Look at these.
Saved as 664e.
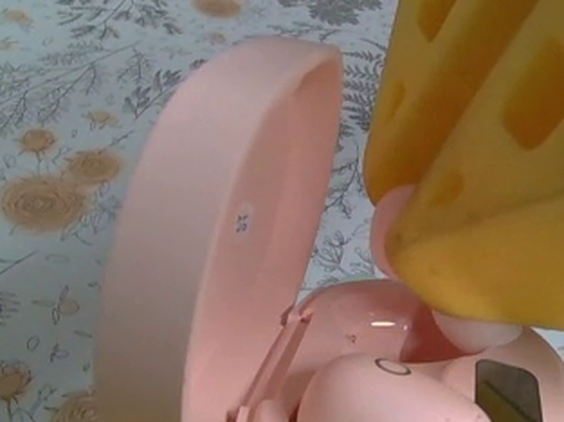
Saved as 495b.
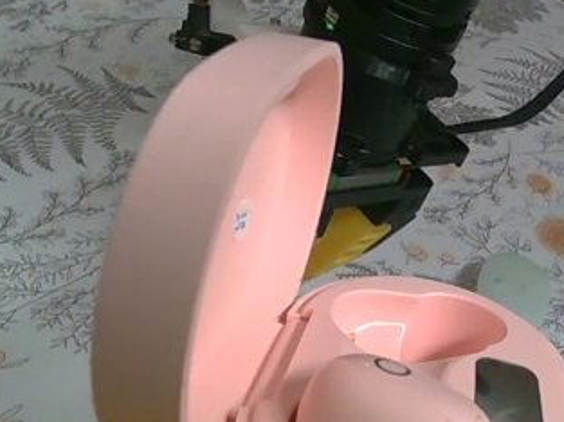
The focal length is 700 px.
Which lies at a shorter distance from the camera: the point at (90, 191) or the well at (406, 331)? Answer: well at (406, 331)
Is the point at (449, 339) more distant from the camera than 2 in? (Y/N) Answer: Y
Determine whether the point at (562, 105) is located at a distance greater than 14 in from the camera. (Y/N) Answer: Y
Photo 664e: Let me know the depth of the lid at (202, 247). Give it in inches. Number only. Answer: 2.3
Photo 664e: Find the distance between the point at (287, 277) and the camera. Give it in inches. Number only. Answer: 3.9
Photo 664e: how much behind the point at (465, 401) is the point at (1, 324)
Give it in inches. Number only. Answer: 11.0
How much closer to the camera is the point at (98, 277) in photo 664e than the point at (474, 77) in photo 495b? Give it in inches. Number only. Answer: 8.1
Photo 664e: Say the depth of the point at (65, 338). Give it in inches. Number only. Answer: 13.6
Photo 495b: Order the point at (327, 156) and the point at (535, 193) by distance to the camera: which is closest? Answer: point at (327, 156)
